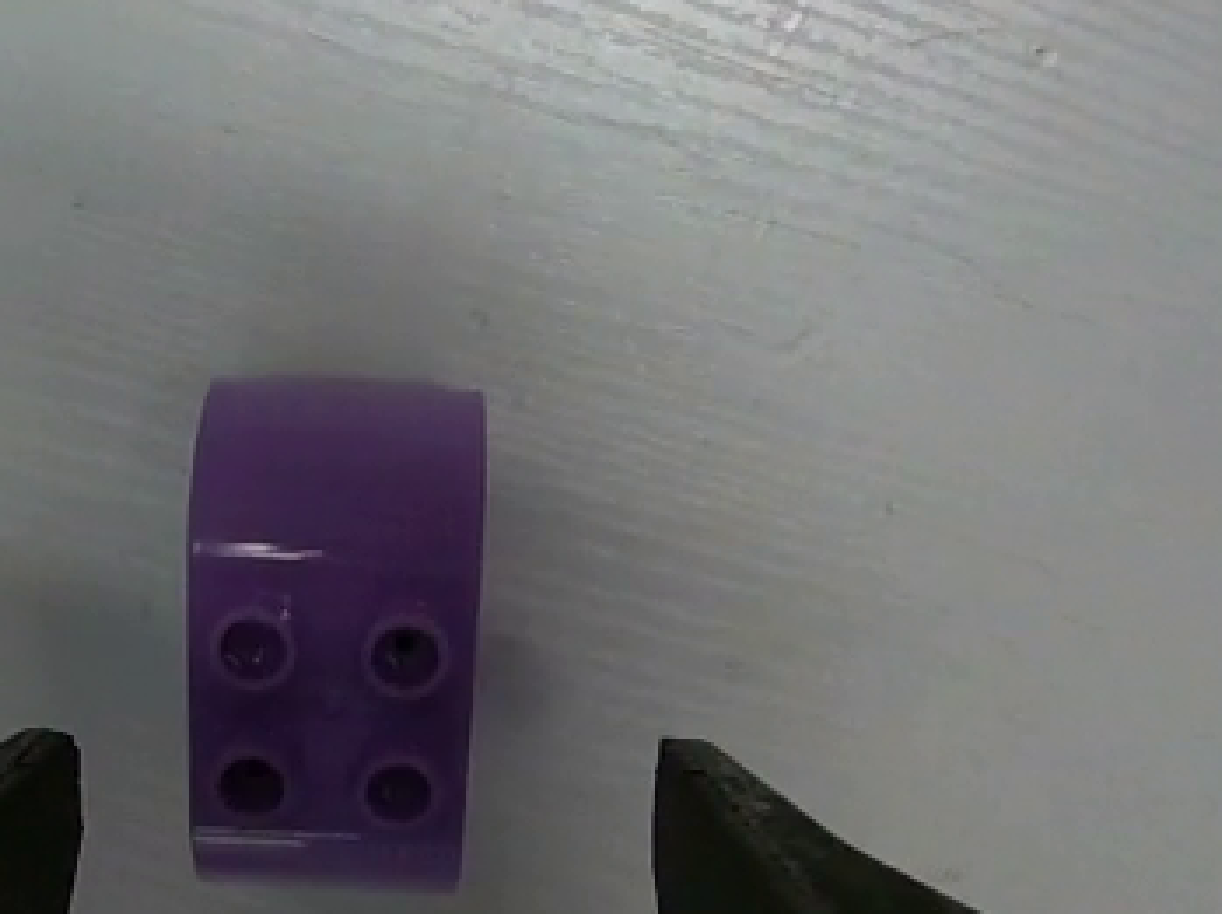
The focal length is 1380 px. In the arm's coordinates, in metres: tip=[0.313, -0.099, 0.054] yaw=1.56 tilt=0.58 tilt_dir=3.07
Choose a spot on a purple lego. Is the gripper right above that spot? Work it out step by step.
Purple lego: pixel (337, 488)
Where the gripper would land: (358, 761)
Gap right in the picture ~ -0.002 m
Gap up in the picture ~ 0.030 m
Picture right, in the arm's axes = (cos(yaw), sin(yaw)) = (cos(1.56), sin(1.56)) = (0.011, 1.000)
Picture up, in the arm's axes = (-sin(yaw), cos(yaw)) = (-1.000, 0.011)
Move = gap right * picture right + gap up * picture up = -0.002 * (0.011, 1.000) + 0.030 * (-1.000, 0.011) = (-0.030, -0.002) m
Target = tip + move = (0.313, -0.099) + (-0.030, -0.002) = (0.283, -0.101) m
Distance to move = sqrt((-0.030)**2 + (-0.002)**2) = 0.030 m
Lined up (within 0.02 m)? 0.030 >= 0.02, so no
